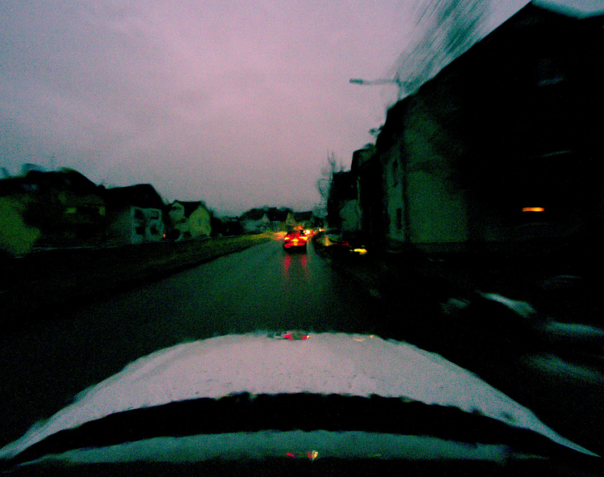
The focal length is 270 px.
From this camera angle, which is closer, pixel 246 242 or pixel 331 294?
pixel 331 294

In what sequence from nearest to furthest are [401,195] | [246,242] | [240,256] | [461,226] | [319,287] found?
[319,287] → [461,226] → [401,195] → [240,256] → [246,242]

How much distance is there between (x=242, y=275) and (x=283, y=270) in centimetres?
181

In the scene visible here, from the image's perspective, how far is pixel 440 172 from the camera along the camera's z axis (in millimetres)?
4870

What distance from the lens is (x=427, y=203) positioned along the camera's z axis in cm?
1300

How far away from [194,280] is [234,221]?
5418cm

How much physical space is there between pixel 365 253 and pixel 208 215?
58.8 m

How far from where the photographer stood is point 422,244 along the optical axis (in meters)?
13.1

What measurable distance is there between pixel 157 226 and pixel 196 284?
44.2 meters

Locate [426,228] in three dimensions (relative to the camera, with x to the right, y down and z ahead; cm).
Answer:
(580, -50, 1304)

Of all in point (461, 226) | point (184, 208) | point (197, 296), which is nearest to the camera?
point (197, 296)

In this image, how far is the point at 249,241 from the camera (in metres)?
30.6

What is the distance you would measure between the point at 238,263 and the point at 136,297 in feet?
21.6

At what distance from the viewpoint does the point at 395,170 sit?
16.2 metres

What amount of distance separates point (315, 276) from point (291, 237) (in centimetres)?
1125

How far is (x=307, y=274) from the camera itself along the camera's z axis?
9581 millimetres

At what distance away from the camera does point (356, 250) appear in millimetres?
12733

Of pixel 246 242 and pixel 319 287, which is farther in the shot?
pixel 246 242

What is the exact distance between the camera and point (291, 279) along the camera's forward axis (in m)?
8.52

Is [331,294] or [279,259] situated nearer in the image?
[331,294]

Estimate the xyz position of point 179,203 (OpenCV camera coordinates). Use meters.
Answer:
(-26.91, -7.52, 56.51)

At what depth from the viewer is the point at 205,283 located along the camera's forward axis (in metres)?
7.76

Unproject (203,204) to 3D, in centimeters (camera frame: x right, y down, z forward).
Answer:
(-2358, -792, 6230)
